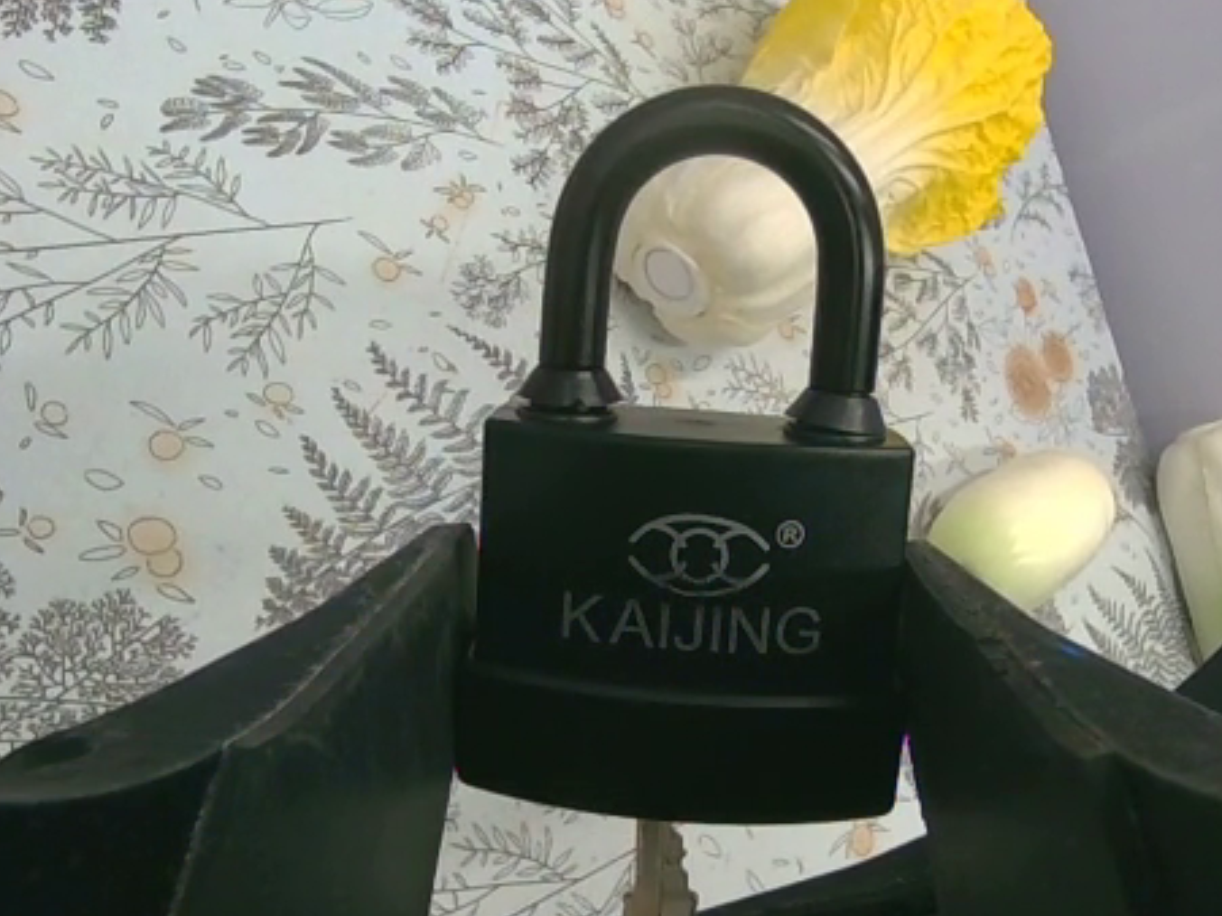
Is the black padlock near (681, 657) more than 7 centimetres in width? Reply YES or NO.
NO

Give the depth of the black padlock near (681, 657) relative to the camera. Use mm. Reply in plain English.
The distance from the camera to the black padlock near (681, 657) is 124 millimetres.

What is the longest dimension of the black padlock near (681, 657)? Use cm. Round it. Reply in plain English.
Judging from the image, the black padlock near (681, 657) is about 9 centimetres long.

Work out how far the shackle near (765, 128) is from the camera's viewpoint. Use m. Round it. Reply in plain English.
The z-distance from the camera to the shackle near (765, 128) is 0.12 metres.

